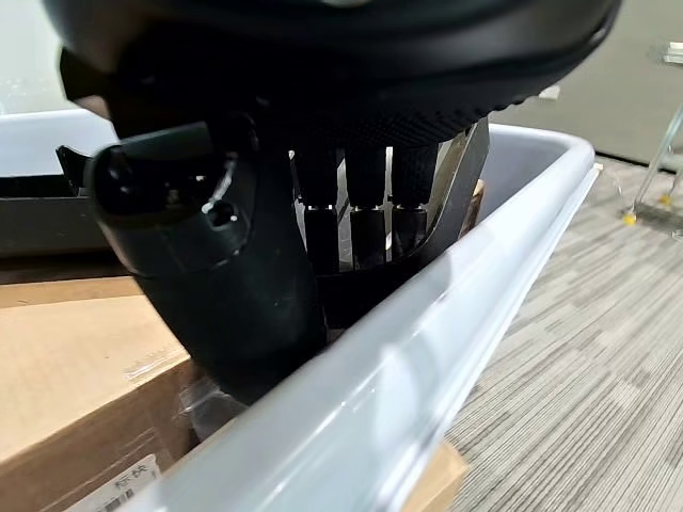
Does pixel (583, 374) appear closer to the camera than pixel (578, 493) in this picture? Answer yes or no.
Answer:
No
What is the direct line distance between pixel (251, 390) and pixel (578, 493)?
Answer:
Best guess: 79.8cm.
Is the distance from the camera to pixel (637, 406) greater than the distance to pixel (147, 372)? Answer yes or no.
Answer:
Yes
